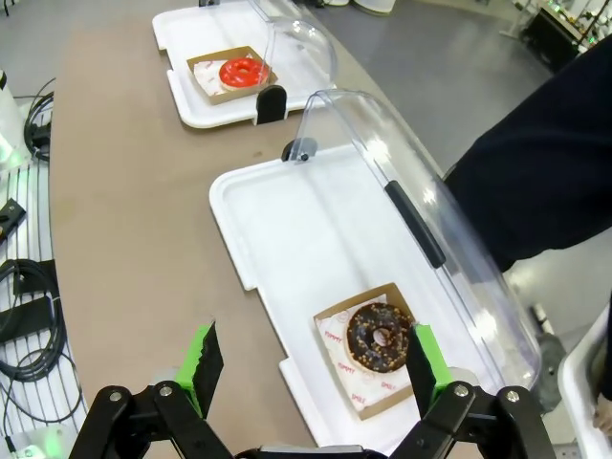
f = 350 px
Prompt: What's the depth of the point at (185,324) in this frame (m)? Roughly is fine. Answer in a sentence.
Response: From where the picture was taken, the point at (185,324) is about 0.41 m away.

Prompt: Find the distance between the point at (79,335) and the point at (185,324). Use m. Roughly is fine. Answer in a sentence.
Response: The segment joining the point at (79,335) and the point at (185,324) has a length of 0.15 m.

Prompt: Give me the range from the camera to the point at (380,35). Use m. Roughly is fine. Answer in a sentence.
Response: Seen from the camera, the point at (380,35) lies at a depth of 2.56 m.

Prompt: What's the 3D distance the point at (385,76) to the point at (92,189) (m)? Roughly is fine. Answer in a sentence.
Response: The distance of the point at (385,76) from the point at (92,189) is about 2.28 m.

